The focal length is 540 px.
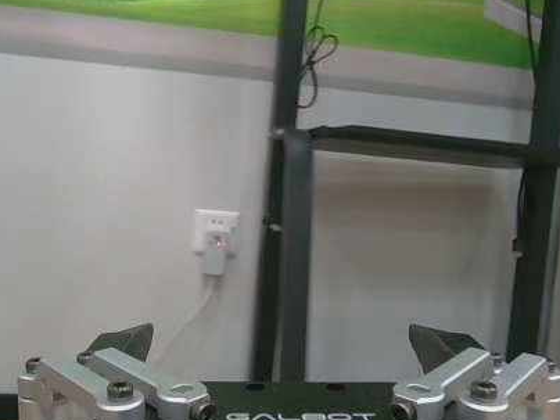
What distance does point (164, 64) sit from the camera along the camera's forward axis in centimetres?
99.2

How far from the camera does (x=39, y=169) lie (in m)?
0.962

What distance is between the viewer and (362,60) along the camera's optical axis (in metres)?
1.070

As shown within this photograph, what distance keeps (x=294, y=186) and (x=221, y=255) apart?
0.885 ft

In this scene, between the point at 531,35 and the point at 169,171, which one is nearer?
the point at 169,171

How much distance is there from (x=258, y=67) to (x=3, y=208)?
21.08 inches

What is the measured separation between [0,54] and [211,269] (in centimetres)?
53.6

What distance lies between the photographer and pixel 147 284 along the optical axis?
101.6 centimetres

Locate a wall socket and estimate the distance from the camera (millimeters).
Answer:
(216,234), 1012 millimeters

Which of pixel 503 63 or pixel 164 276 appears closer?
pixel 164 276

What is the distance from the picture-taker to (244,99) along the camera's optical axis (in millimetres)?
1028

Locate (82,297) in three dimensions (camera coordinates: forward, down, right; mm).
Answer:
(995, 163, -368)

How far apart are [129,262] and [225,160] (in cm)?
26.4

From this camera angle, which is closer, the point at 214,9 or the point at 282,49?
the point at 282,49

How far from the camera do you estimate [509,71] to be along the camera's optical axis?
1135 mm

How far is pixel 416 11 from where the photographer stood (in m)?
1.085

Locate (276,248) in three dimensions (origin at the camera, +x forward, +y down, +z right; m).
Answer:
(0.924, 0.066, -0.007)

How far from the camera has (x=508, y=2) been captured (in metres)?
1.123
